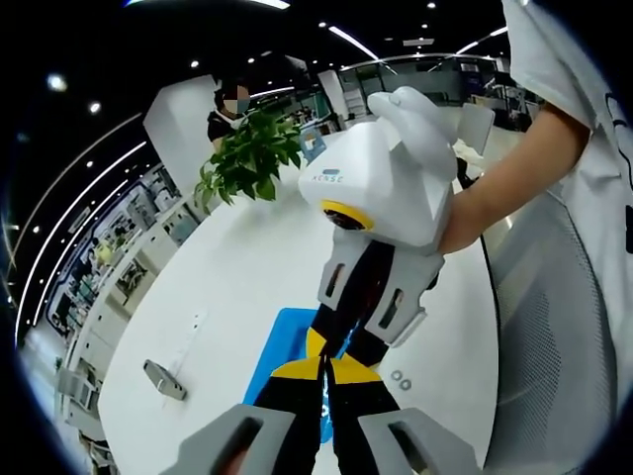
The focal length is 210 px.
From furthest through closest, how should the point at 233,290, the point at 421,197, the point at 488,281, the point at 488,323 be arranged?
the point at 233,290 → the point at 488,281 → the point at 488,323 → the point at 421,197

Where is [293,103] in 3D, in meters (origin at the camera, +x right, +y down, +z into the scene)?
(-0.848, -3.764, 4.138)

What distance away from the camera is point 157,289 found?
653 mm

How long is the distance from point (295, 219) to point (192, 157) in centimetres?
270.9

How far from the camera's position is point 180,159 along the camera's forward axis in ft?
7.23

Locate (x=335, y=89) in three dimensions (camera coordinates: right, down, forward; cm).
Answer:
(20.9, -415.6, 403.3)

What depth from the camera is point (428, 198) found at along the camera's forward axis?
0.283ft

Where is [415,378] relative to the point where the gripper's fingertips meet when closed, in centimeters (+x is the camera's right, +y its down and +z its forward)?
(10.7, 9.5, 9.6)

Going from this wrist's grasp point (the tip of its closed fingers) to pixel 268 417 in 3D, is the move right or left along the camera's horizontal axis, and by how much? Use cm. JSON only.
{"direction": "left", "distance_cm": 2.1}

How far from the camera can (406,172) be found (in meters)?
0.08

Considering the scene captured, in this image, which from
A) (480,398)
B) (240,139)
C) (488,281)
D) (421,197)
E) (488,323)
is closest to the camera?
(421,197)

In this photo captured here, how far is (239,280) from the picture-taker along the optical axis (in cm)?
47.9

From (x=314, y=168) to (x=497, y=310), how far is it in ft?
1.01

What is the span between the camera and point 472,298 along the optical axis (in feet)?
0.83

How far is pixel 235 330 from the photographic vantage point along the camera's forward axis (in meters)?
0.37

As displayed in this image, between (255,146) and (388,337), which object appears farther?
(255,146)

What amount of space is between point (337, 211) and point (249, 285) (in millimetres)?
413

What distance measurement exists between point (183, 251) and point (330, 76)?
212.38 inches

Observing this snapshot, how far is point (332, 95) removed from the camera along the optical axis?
162.74 inches

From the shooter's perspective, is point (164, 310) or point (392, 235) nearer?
point (392, 235)

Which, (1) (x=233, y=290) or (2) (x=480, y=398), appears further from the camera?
(1) (x=233, y=290)

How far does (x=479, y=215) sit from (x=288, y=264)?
391 mm

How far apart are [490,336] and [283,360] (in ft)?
0.97

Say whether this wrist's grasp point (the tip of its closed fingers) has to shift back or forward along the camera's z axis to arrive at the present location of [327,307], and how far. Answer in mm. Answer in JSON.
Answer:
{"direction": "forward", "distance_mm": 37}

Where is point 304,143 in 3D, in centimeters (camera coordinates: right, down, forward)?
(-7.4, -35.5, 59.7)

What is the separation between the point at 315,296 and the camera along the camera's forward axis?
36.7 centimetres

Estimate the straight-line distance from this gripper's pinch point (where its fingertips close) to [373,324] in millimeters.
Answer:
32
